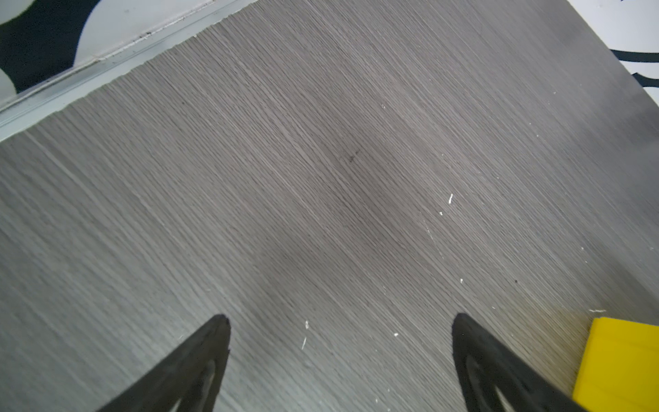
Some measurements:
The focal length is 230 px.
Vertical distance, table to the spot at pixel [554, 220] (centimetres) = 0.0
